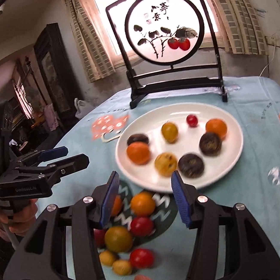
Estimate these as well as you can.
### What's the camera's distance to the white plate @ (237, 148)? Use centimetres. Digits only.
17.2

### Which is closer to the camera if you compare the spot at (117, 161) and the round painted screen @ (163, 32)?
spot at (117, 161)

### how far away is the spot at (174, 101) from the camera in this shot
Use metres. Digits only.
0.432

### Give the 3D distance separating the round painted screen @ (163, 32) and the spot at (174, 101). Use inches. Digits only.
10.0

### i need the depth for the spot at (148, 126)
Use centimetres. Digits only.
33.9

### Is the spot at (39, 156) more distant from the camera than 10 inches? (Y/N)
N

